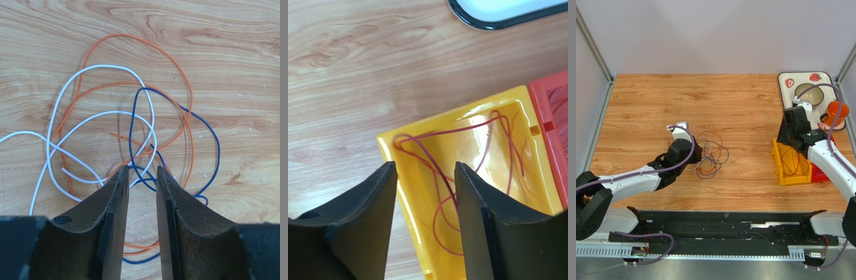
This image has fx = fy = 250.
Determine how far the end effector tips are from the yellow bin at pixel <460, 114>.
a: 8.8cm
b: 13.2cm
c: 3.9cm
d: 5.9cm
-> d
